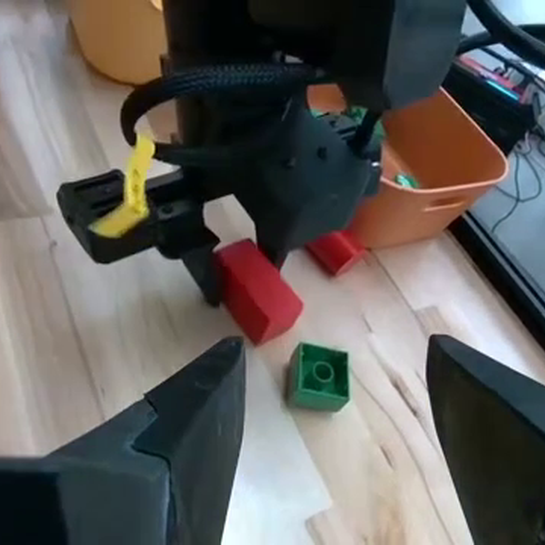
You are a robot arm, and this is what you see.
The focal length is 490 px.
Operator: Can you estimate how wide the small green block at pixel (318,379) actually is? [inches]
Robot: roughly 1.4 inches
